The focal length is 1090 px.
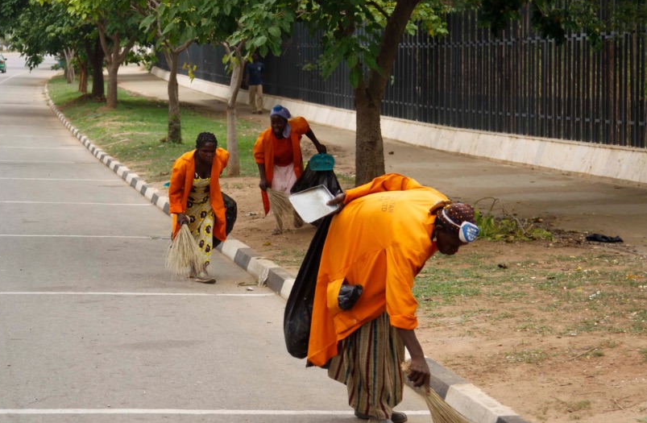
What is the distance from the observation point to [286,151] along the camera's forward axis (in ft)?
39.7

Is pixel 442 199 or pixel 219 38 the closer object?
pixel 442 199

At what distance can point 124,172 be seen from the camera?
19272 mm

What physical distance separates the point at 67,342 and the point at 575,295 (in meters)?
3.85

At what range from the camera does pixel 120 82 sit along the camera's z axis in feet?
172

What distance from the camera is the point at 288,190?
12228 millimetres

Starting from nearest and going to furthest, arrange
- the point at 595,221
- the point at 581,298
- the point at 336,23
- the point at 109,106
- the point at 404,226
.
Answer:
1. the point at 404,226
2. the point at 581,298
3. the point at 336,23
4. the point at 595,221
5. the point at 109,106

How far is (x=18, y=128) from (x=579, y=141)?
18.0 metres

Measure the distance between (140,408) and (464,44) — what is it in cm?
1641

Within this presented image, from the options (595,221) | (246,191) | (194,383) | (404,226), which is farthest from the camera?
(246,191)

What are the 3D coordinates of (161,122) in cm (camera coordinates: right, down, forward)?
(-436, -241, 2918)

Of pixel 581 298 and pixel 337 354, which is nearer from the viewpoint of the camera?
pixel 337 354

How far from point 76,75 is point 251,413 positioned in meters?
53.7

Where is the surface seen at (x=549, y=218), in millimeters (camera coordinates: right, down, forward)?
(2635, 84, 12707)

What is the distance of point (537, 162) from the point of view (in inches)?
723

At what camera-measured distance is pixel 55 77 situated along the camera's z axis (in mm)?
65594

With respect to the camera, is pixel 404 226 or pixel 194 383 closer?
pixel 404 226

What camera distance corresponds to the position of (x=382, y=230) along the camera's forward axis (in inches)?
207

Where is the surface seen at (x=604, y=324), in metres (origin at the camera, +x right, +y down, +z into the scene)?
(1.93, 0.77, 7.49)

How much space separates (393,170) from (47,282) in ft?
30.1

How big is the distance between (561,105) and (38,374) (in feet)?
42.2

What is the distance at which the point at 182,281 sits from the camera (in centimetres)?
1021

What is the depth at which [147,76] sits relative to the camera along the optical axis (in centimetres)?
5715
